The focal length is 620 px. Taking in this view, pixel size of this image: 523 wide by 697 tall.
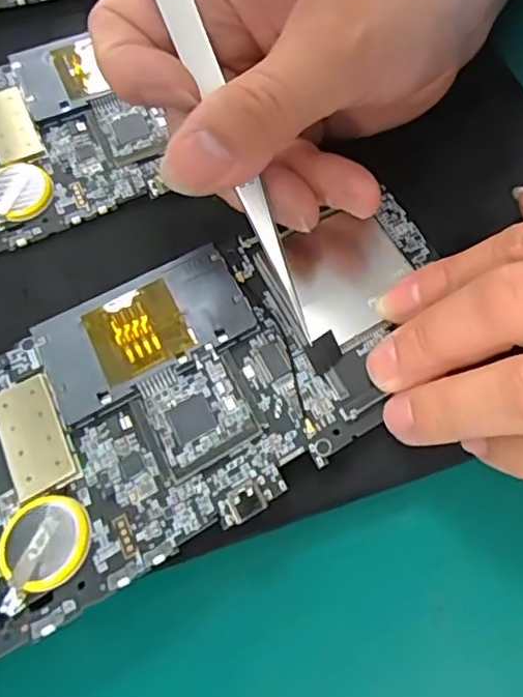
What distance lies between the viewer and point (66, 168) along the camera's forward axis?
218 millimetres

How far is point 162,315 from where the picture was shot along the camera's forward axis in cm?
19.2

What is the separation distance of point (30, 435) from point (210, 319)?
2.13 inches

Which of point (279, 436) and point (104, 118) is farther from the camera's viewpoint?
point (104, 118)

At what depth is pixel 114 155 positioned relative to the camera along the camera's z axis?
221mm

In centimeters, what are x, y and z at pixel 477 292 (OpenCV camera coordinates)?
(5.3, -1.4, 14.7)

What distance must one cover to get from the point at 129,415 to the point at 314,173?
8.4 cm

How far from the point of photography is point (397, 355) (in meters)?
0.171

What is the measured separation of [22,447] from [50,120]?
4.42 inches

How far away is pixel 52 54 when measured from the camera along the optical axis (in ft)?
0.728

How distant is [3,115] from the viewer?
0.219 meters

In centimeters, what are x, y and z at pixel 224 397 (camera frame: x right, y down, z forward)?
(-0.9, 1.1, 18.5)

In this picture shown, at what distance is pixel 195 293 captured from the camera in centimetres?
19.3

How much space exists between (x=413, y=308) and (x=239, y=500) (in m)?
0.069

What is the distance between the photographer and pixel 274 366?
0.614ft

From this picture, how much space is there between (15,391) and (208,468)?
0.057 m

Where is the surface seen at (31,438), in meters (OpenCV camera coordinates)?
(-0.058, 0.020, 0.181)

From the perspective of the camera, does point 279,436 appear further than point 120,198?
No

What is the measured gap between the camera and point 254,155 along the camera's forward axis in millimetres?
159
